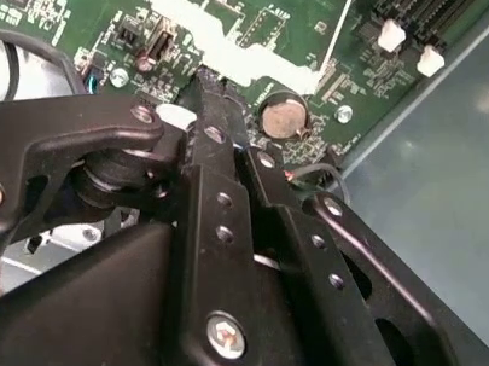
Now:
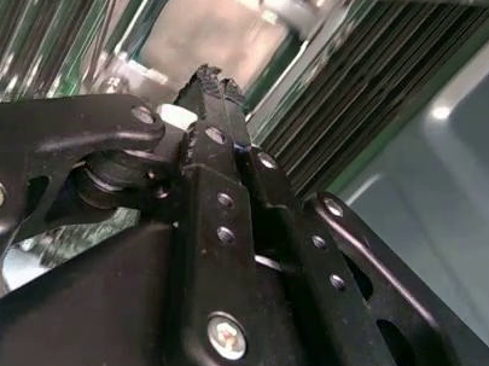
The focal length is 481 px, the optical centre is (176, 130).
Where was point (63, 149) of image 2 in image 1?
on the gripper
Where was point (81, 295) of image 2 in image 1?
on the gripper
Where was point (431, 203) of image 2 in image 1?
out of view
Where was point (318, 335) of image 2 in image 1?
on the gripper
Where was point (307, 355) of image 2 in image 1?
on the gripper
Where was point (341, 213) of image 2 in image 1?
on the gripper
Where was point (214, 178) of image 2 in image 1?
on the gripper
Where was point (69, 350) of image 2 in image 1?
on the gripper
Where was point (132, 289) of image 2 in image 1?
on the gripper
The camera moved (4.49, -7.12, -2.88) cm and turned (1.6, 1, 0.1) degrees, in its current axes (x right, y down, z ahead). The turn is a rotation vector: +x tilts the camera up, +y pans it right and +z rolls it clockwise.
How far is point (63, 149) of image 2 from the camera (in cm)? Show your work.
In image 1: it moves with the camera, so can't triangulate
Depth by eye ~ 9.1 cm
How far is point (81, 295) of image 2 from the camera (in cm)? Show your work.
In image 1: it moves with the camera, so can't triangulate
Depth by eye ~ 6.5 cm
